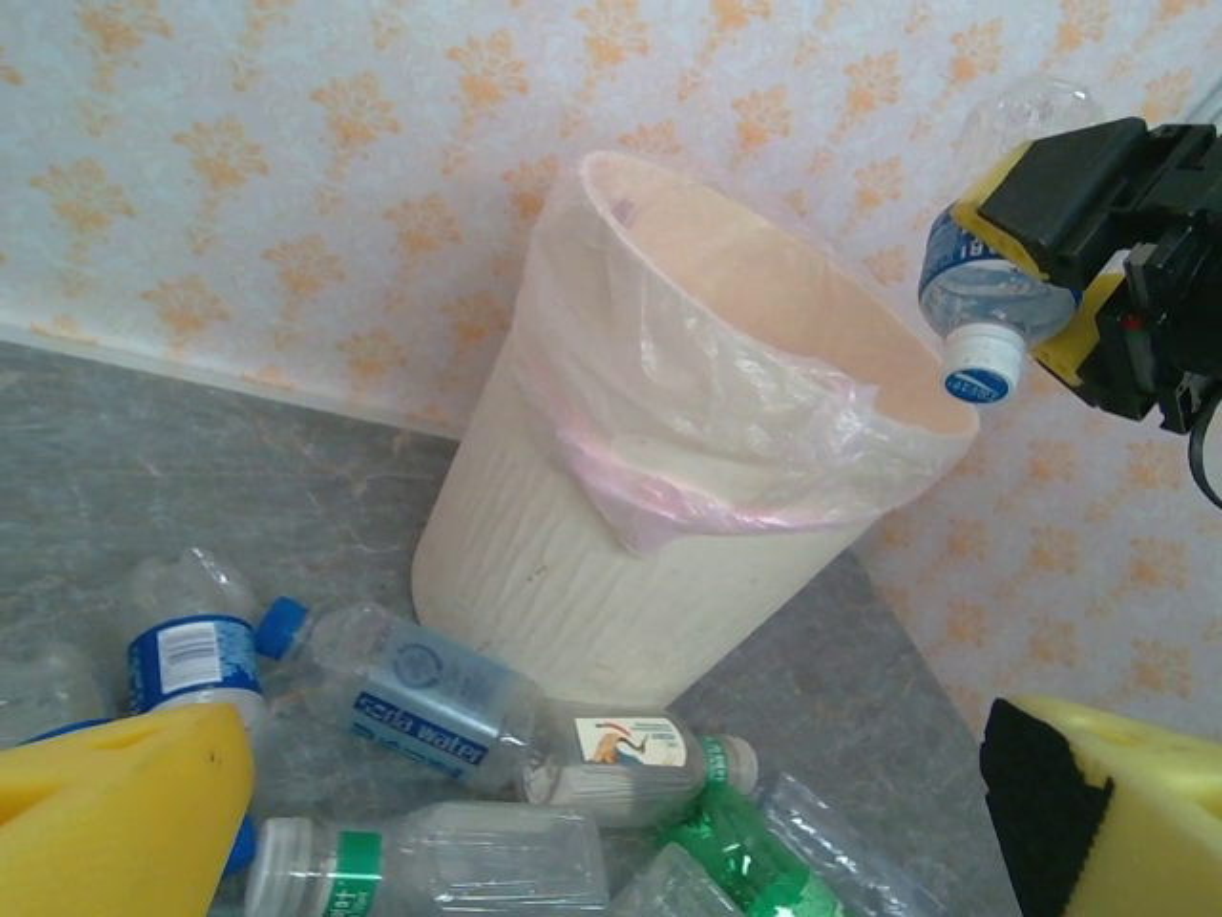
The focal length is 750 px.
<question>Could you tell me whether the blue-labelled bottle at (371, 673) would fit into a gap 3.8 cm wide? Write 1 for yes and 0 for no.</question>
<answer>0</answer>
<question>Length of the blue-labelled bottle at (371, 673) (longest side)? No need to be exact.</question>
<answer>About 16 cm.</answer>
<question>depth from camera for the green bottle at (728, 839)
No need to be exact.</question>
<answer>About 43 cm.</answer>
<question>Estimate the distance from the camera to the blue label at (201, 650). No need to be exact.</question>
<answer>About 35 cm.</answer>
